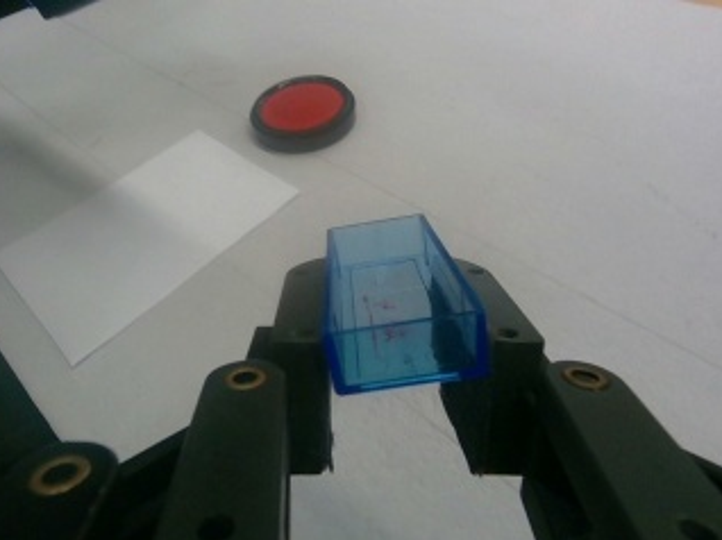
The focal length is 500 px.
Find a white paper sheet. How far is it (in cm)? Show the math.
Position in the image: (94, 266)
Edges: (34, 310), (241, 159)
Span in the image = √((241 - 34)² + (310 - 159)²) = 256 px
Physical span ≈ 14.4 cm
Depth = focal length · physical span / span in the image = 500 · 14.4 / 256 = 28.1 cm
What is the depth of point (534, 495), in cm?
7.3
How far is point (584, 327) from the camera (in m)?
0.21
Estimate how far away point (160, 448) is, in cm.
6.7
